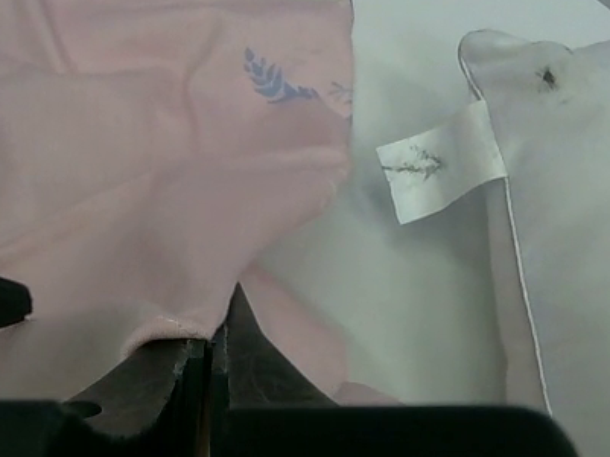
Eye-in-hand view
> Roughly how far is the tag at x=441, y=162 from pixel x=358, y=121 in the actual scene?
7.8 cm.
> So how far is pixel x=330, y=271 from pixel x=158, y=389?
30.3 cm.
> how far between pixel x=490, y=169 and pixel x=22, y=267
26.4 cm.
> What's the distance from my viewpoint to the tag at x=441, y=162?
35.5 cm.
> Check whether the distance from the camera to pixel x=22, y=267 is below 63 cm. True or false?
True.
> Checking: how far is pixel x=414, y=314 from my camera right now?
38.5 cm.
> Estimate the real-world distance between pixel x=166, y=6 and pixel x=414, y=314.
26.2 cm.
